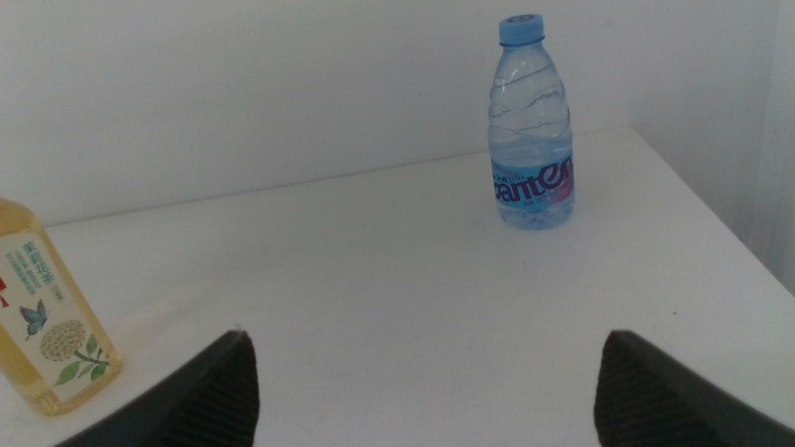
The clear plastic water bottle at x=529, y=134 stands 160 millimeters high.
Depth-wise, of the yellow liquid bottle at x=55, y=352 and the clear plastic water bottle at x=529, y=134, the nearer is the yellow liquid bottle.
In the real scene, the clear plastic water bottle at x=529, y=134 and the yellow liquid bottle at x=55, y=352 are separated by 363 millimeters, point to point.
